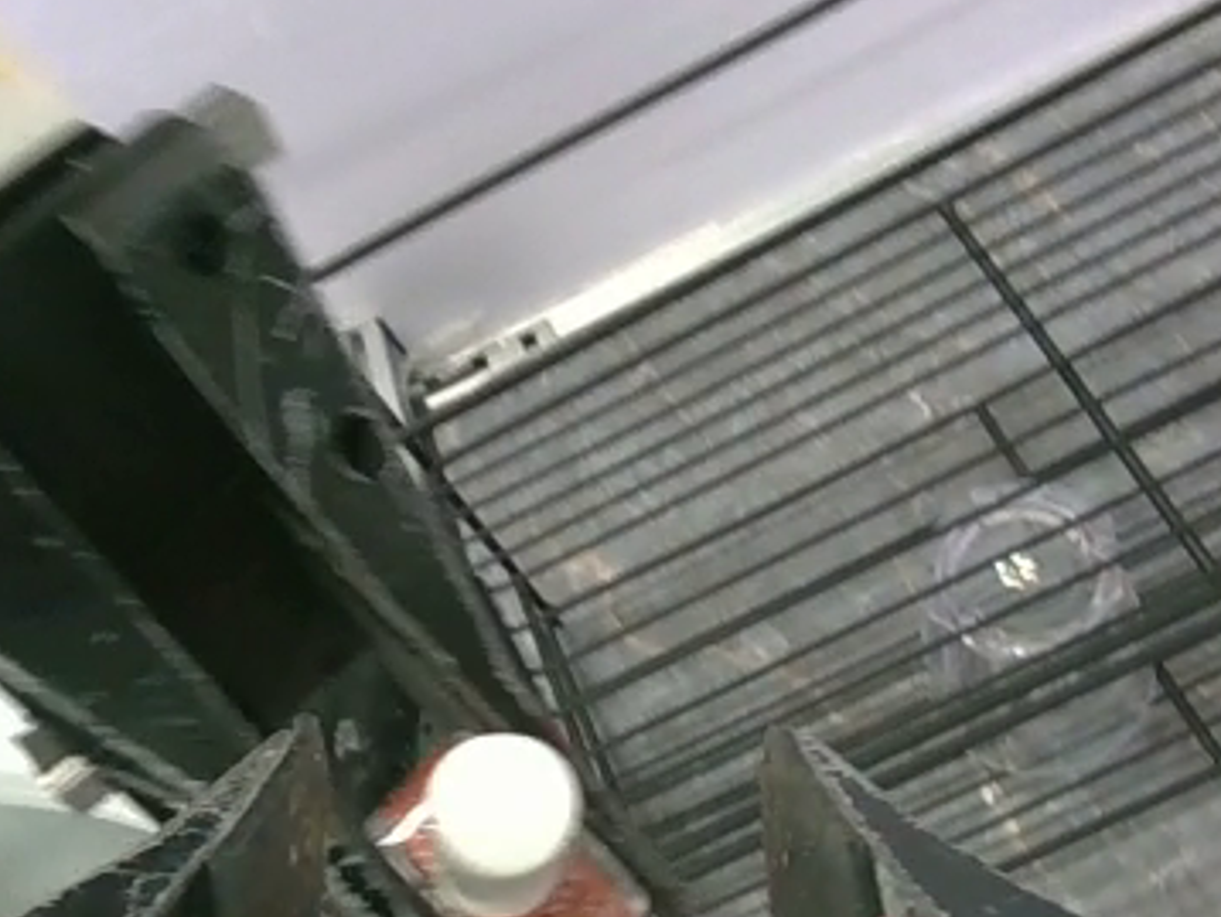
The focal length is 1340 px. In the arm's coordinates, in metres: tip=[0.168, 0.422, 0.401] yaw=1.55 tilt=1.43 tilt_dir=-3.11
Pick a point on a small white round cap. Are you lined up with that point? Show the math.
Small white round cap: pixel (506, 795)
Going straight down, the gripper lands at: (546, 761)
Error right in the image ≈ -0.002 m
Error up in the image ≈ -0.005 m
Image right, in the arm's axes = (cos(yaw), sin(yaw)) = (cos(1.55), sin(1.55)) = (0.021, 1.000)
Image up, in the arm's axes = (-sin(yaw), cos(yaw)) = (-1.000, 0.021)
Move = error right × image right + error up × image up = -0.002 × (0.021, 1.000) + (-0.005) × (-1.000, 0.021) = (0.005, -0.002) m
Target = tip + move = (0.168, 0.422) + (0.005, -0.002) = (0.173, 0.420) m
Length of the move = √(0.005² + (-0.002)²) = 0.005 m
Lined up (within 0.02 m)? 0.005 < 0.02, so yes
